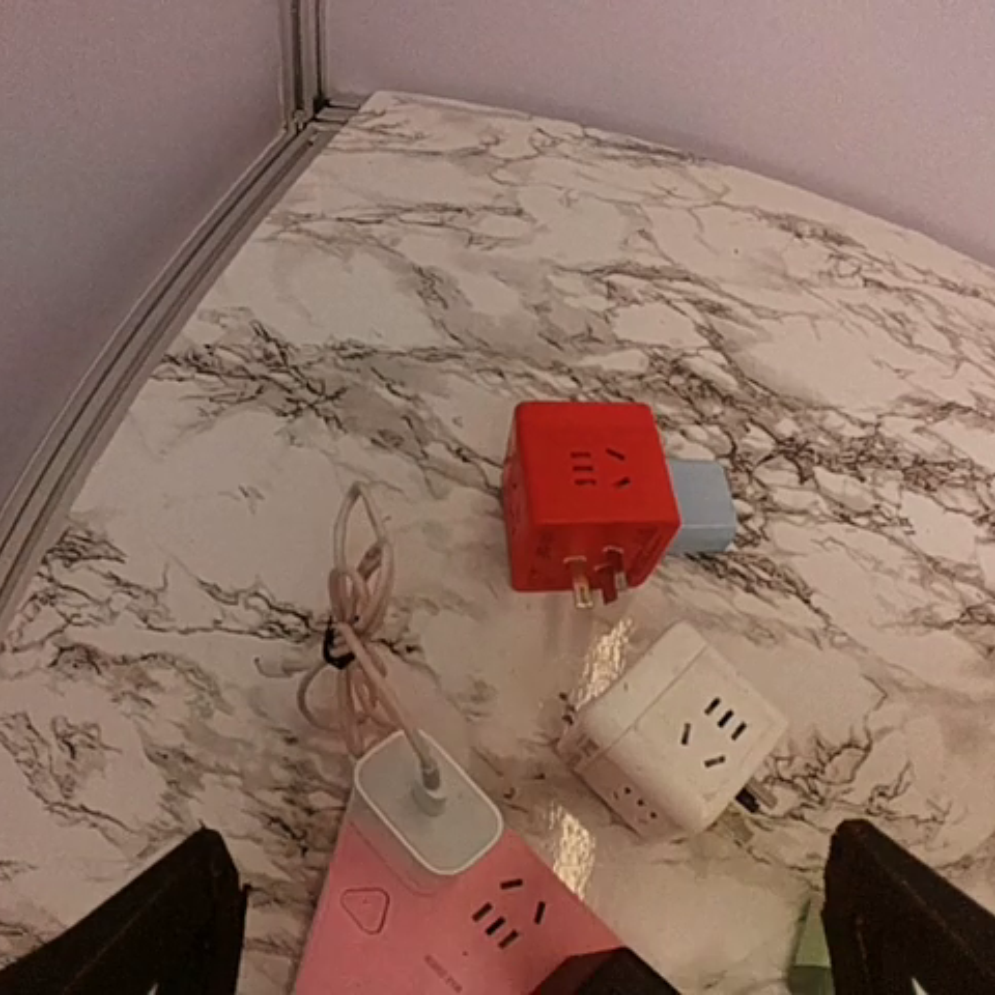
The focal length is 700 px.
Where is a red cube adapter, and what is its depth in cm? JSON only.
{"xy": [591, 519], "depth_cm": 25.7}
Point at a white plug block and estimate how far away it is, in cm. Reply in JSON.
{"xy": [425, 848], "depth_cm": 17.4}
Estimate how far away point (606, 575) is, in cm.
28.7
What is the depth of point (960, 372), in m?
0.438
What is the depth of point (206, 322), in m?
0.364
